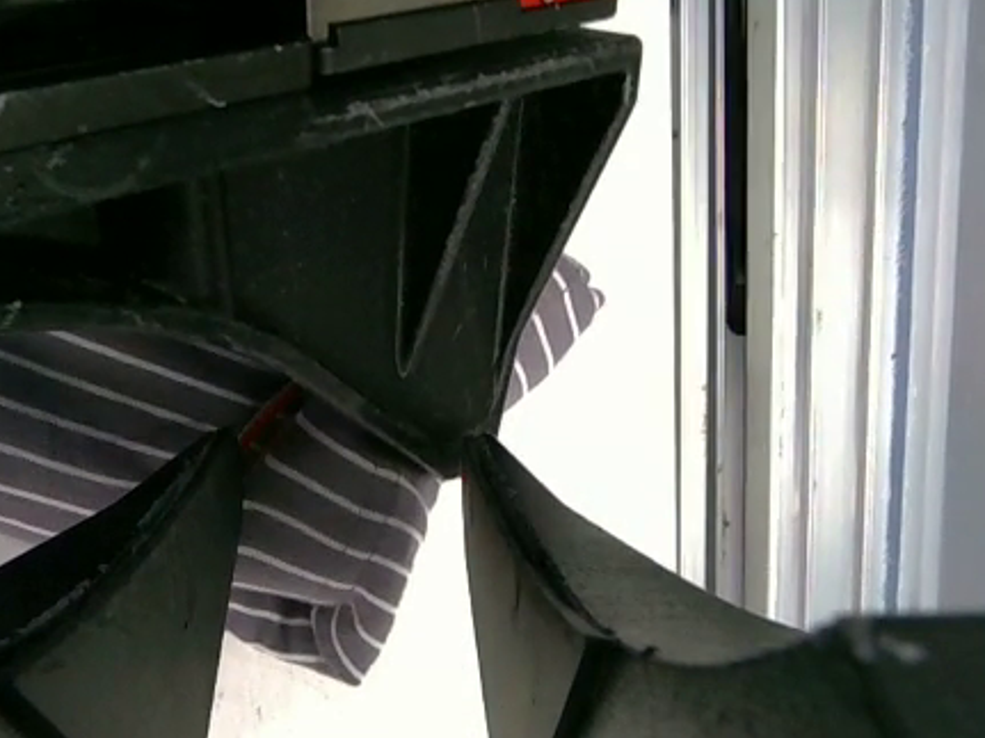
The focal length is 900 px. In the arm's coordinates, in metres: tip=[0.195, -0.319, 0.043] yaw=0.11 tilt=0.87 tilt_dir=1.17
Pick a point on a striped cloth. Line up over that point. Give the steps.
Striped cloth: at (19, 432)
Where the gripper would land: (353, 449)
Gap right in the picture ≈ -0.049 m
Gap up in the picture ≈ 0.003 m
Picture right, in the arm's axes = (cos(yaw), sin(yaw)) = (cos(0.11), sin(0.11)) = (0.994, 0.110)
Picture up, in the arm's axes = (-sin(yaw), cos(yaw)) = (-0.110, 0.994)
Move = gap right · picture right + gap up · picture up = -0.049 · (0.994, 0.110) + 0.003 · (-0.110, 0.994) = (-0.049, -0.002) m
Goal = tip + move = (0.195, -0.319) + (-0.049, -0.002) = (0.146, -0.321) m
Length of the move = √((-0.049)² + (-0.002)²) = 0.049 m
Lined up already (within 0.02 m)? 0.049 ≥ 0.02, so no
